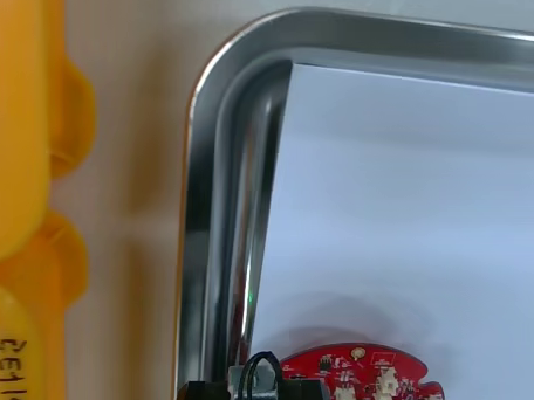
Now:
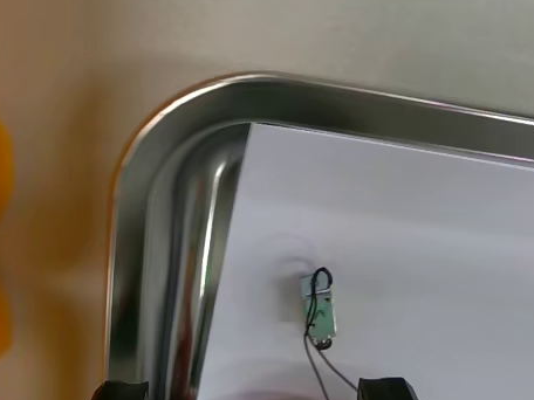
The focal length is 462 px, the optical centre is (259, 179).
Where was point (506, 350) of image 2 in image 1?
[531, 274]
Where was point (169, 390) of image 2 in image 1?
[228, 322]
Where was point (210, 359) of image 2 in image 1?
[263, 295]
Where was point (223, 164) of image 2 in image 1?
[269, 103]
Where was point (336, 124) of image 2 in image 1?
[365, 47]
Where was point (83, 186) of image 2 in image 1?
[151, 135]
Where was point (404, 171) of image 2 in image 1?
[423, 104]
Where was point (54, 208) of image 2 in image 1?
[126, 157]
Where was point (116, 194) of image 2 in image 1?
[189, 119]
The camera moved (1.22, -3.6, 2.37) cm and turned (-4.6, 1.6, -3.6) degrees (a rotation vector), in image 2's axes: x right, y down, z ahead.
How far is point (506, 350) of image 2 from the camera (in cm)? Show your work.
In image 1: (531, 274)
Lens distortion: small
Corrected for the turn = (531, 274) rotated by (4.6, -1.6, 3.6) degrees = (505, 251)
Shift in y = 251 − 350 = -99 px
Pixels from centre = 251 − 179 = 72 px
Depth = (focal length × move down − pixels from centre × move ahead) ÷ shift = (462 × (-3.6) − 72 × 2.37) ÷ (-99) = (-1663.2 − 170.64) ÷ (-99) = -1833.84 ÷ (-99) = 18.5 cm
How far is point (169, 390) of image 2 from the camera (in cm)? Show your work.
In image 1: (228, 322)
Lens distortion: small
Corrected for the turn = (228, 322) rotated by (4.6, -1.6, 3.6) degrees = (208, 280)
Shift in y = 280 − 390 = -110 px
Pixels from centre = 280 − 179 = 101 px
Depth = (focal length × move down − pixels from centre × move ahead) ÷ shift = (462 × (-3.6) − 101 × 2.37) ÷ (-110) = (-1663.2 − 239.37) ÷ (-110) = -1902.57 ÷ (-110) = 17.3 cm
